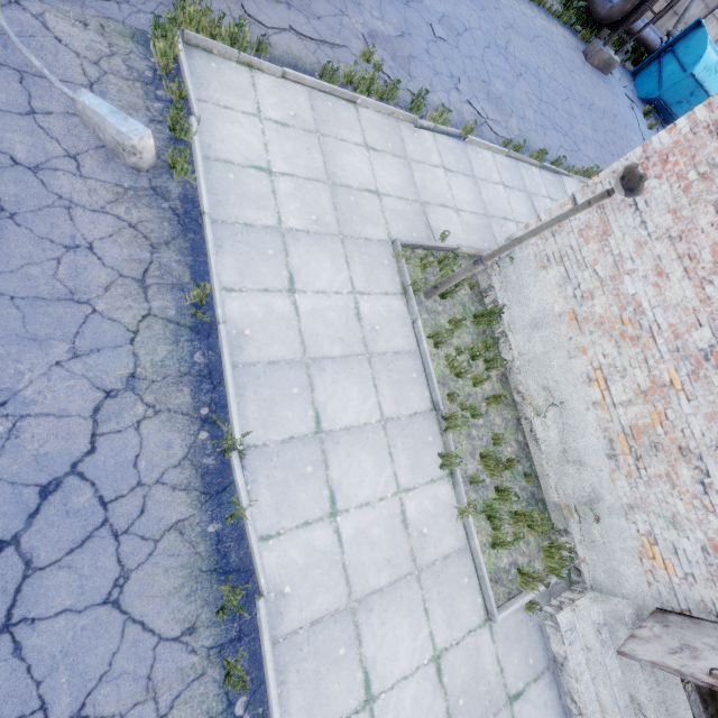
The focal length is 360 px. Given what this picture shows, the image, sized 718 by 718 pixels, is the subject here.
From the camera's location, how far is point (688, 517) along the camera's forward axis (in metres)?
4.67

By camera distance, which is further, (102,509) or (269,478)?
(269,478)

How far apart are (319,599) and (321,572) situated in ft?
0.87

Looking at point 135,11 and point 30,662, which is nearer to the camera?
point 30,662

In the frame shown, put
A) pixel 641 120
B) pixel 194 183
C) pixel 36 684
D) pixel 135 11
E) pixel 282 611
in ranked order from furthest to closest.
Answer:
pixel 641 120
pixel 135 11
pixel 194 183
pixel 282 611
pixel 36 684

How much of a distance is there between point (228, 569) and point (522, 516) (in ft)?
15.3

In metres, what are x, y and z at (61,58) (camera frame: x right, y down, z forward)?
(-3.65, -3.67, 4.39)

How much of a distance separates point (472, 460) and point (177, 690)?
451cm

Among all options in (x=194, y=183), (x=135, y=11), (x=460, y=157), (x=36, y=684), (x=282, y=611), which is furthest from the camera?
(x=460, y=157)

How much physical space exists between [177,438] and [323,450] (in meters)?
1.70

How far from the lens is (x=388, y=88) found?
7.16 m

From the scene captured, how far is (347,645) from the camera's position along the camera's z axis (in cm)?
407

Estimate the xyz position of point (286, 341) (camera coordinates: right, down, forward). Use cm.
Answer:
(-96, -23, 478)

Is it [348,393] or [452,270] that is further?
[452,270]

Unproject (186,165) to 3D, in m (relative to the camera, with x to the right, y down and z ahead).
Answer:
(-2.16, -2.43, 4.51)

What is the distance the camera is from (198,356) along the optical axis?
4180 millimetres

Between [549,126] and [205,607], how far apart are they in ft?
47.7

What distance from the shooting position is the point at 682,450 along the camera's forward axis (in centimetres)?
467

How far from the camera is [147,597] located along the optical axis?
3.35 meters

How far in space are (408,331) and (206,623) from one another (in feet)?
14.8

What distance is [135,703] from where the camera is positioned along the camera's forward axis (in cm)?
310

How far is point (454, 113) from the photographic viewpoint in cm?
866

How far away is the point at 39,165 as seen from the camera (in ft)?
12.9
